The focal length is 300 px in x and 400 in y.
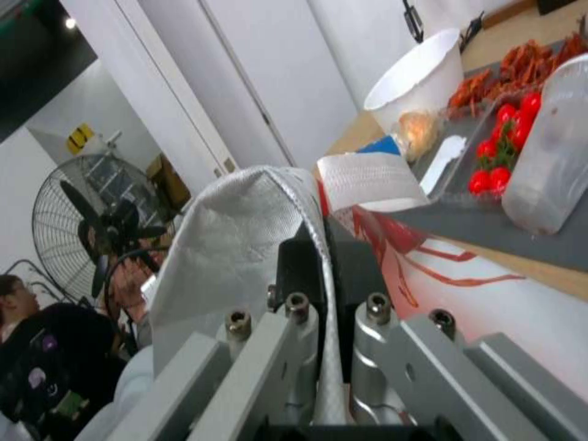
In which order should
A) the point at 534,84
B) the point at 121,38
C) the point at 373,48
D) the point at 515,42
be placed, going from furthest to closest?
the point at 373,48 > the point at 121,38 > the point at 515,42 > the point at 534,84

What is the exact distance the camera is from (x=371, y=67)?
4.116ft

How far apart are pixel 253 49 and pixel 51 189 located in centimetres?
86.9

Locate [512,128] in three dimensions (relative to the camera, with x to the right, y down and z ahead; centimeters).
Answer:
(30.2, -9.7, 40.9)

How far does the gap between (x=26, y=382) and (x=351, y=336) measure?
1548 millimetres

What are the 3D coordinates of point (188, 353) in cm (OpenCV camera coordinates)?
(-2.7, 2.6, 7.6)

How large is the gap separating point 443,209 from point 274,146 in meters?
0.953

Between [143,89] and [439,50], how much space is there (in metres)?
1.017

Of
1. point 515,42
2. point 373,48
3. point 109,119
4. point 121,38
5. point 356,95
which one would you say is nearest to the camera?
point 515,42

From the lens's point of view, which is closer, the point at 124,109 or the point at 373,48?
the point at 373,48

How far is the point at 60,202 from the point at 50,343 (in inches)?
18.58

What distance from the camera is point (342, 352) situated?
102mm

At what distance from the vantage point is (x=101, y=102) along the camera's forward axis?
4470mm

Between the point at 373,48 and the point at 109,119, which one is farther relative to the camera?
the point at 109,119

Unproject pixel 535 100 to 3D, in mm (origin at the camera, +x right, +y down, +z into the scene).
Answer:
(341, -129, 417)

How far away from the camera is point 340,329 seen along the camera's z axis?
100 millimetres

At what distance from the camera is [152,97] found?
1097 mm

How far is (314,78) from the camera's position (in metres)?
1.338

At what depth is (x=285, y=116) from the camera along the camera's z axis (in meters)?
1.309

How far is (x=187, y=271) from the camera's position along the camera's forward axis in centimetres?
16.1

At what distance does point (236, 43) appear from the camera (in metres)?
1.201

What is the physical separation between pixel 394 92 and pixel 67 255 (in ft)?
4.107
